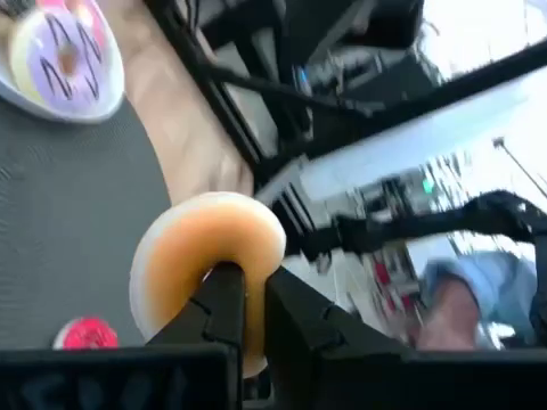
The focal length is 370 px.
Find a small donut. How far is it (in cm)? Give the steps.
Location: (56, 57)
Edge pixels: (9, 60), (101, 60)
Apparent span = 101 - 9 = 92 px
True span ≈ 7.5 cm
Distance = focal length × true span / apparent span = 370 × 7.5 / 92 = 30.2 cm
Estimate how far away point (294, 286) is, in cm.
8.4
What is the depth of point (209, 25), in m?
0.893
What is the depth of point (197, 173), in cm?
50.9
